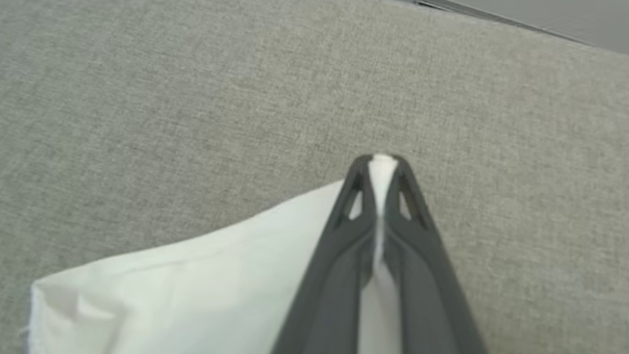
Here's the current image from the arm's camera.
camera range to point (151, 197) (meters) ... 0.145
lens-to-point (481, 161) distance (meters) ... 0.139
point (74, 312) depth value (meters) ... 0.133
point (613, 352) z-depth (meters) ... 0.115
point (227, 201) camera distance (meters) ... 0.142
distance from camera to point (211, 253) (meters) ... 0.133
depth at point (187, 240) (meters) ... 0.138
